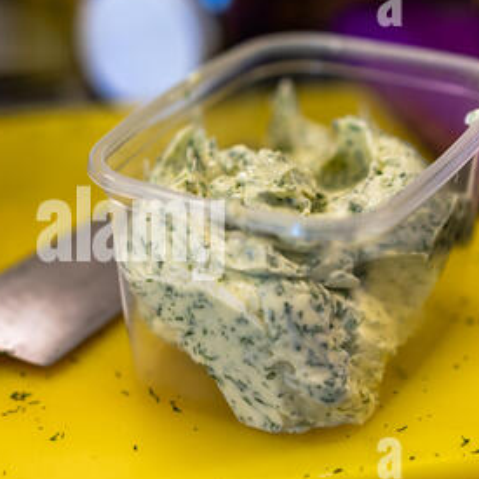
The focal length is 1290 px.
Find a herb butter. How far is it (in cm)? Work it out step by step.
Position in the image: (295, 290)
Opposite edges: (263, 429), (337, 119)
Size in pixels = √((337 - 263)² + (429 - 119)²) = 319 px
Actual size ≈ 8.3 cm
Distance from the camera = focal length · actual size / size in pixels = 1290 · 8.3 / 319 = 33.6 cm
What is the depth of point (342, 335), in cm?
32.7
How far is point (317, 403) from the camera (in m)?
0.326
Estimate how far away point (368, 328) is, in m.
0.336
